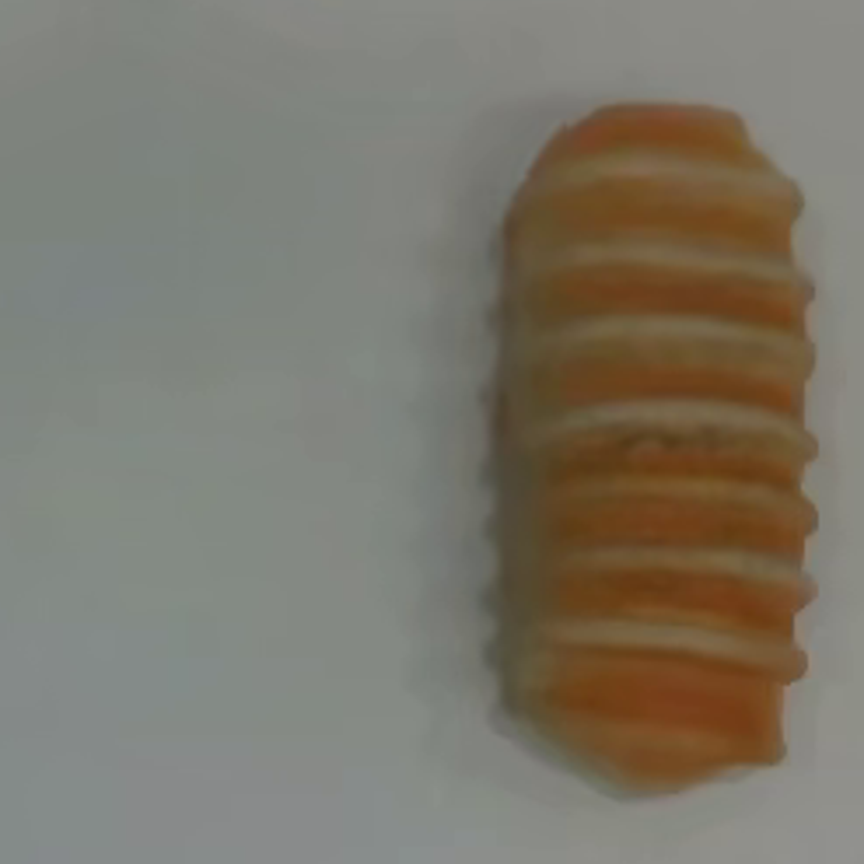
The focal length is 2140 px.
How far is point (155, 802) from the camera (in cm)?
46.3
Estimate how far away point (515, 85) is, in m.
0.50
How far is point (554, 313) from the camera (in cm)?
45.5
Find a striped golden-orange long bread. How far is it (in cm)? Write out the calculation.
Position in the image: (659, 515)
Edge pixels: (655, 106), (655, 788)
Apparent size = 788 - 106 = 682 px
True size ≈ 15.0 cm
Distance = focal length × true size / apparent size = 2140 × 15.0 / 682 = 47.1 cm
